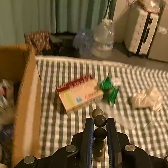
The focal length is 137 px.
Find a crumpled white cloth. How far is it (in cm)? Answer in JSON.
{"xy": [145, 98], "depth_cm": 36.3}
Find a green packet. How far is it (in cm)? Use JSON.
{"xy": [109, 89], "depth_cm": 36.3}
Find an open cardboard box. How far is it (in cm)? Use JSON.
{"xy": [24, 95], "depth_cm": 18.8}
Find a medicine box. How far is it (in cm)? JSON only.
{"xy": [80, 94], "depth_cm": 33.8}
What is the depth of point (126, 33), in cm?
179.8
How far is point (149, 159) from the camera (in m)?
0.065
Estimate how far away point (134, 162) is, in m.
0.065
